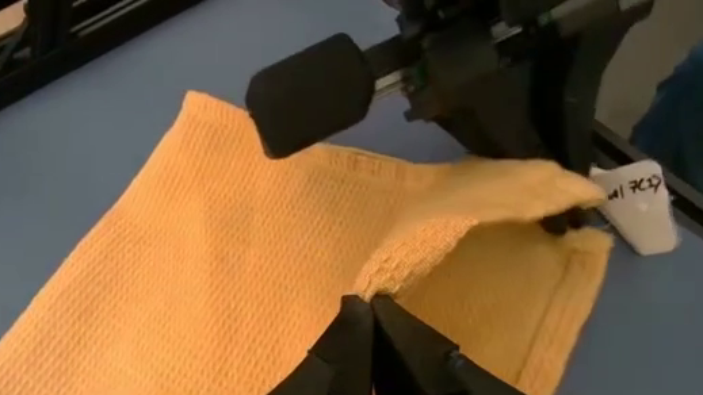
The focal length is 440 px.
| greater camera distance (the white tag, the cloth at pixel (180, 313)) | the cloth |
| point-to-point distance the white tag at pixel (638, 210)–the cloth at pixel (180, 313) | 197 mm |
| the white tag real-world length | 36 mm |
